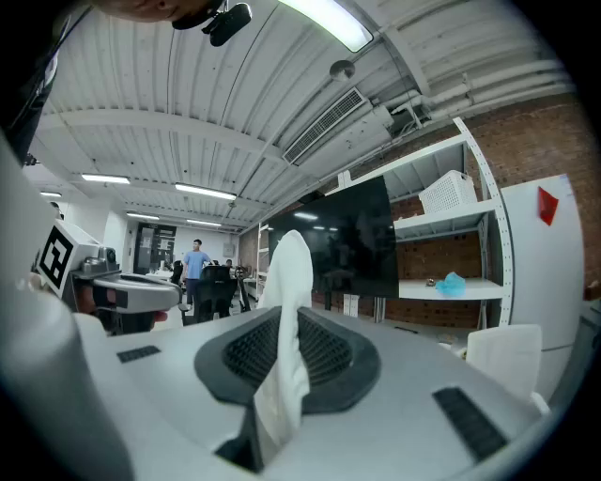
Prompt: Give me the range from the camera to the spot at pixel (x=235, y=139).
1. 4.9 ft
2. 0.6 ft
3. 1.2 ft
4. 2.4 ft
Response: 1. 4.9 ft

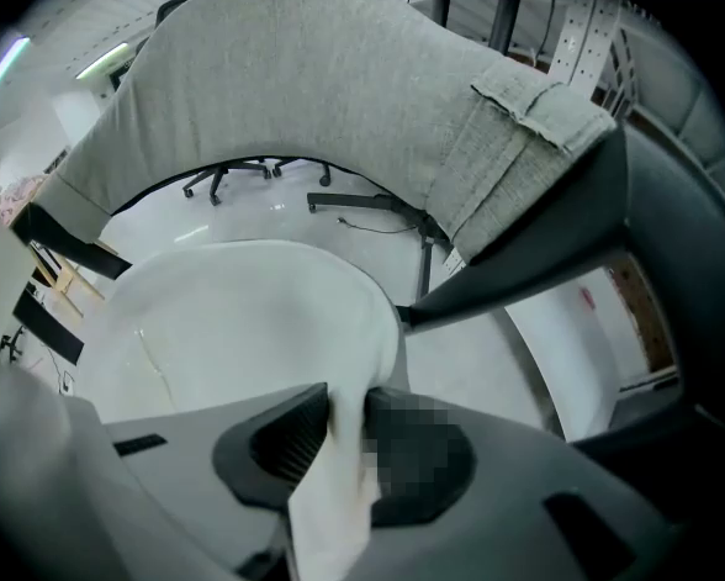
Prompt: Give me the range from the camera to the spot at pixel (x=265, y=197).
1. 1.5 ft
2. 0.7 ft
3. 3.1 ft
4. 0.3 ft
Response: 3. 3.1 ft

